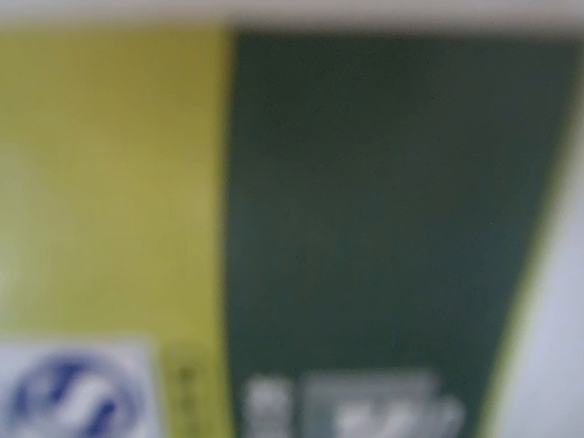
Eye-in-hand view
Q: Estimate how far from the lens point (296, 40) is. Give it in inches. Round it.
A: 2 inches
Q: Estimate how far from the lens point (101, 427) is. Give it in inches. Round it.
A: 3 inches
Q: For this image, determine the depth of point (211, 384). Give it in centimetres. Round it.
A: 7 centimetres
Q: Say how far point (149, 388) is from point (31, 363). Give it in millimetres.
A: 18 millimetres
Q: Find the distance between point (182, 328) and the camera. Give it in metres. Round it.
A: 0.06 metres
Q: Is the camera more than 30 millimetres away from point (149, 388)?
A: Yes
